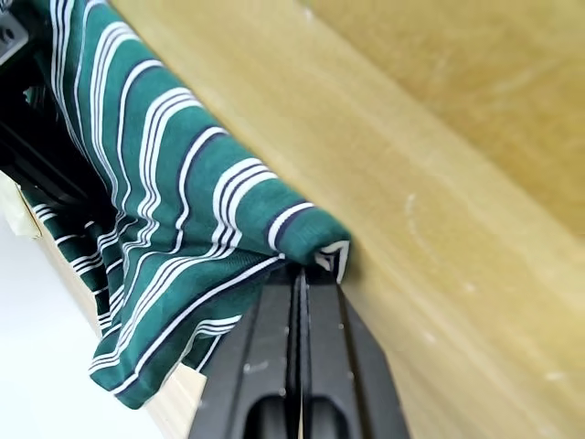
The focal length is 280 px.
Can you tell if the cloth at pixel (182,209) is closer to the camera than point (148,232)?
Answer: yep
What's the camera depth reading for point (153,69) in inches? A rough figure will do. Say it as you would aloud.
Answer: four inches
distance camera point (128,357)
Measure in inches. A rough figure will do. Say it as you would aloud.
Answer: five inches
